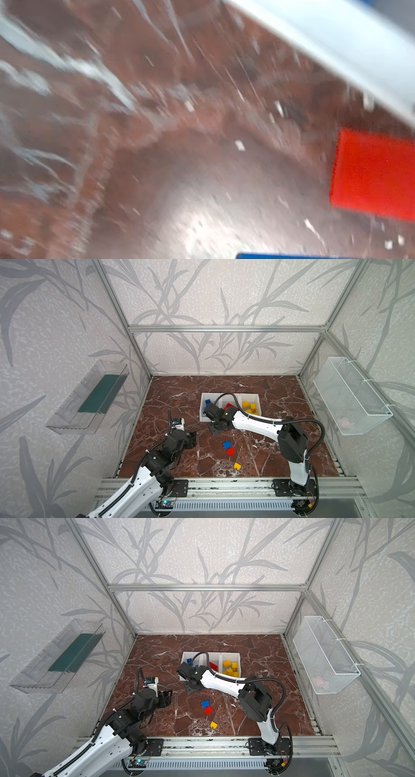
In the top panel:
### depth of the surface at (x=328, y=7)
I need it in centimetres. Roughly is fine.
approx. 11 centimetres

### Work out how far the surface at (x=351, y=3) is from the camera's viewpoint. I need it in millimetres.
approx. 106 millimetres

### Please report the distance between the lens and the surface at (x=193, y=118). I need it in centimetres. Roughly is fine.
approx. 18 centimetres

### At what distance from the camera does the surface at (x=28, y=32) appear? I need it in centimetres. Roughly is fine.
approx. 20 centimetres

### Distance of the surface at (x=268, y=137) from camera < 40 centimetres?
yes

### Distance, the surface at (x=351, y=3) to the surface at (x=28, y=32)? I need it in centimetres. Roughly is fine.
approx. 16 centimetres

